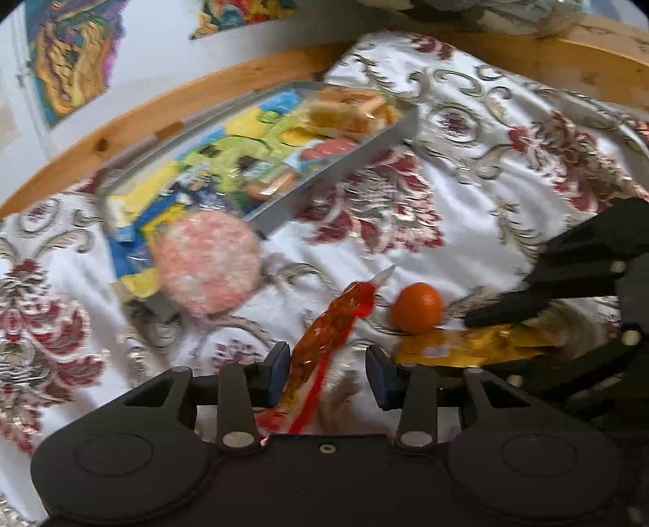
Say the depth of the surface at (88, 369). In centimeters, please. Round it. The camera is 16 cm from the surface at (88, 369).
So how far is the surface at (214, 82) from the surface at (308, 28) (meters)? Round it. The distance is about 0.28 m.
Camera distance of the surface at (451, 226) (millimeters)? About 264 mm from the camera.
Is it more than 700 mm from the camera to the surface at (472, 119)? no
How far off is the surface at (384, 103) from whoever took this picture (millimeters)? It's roughly 275 mm from the lens.
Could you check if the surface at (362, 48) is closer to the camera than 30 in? yes
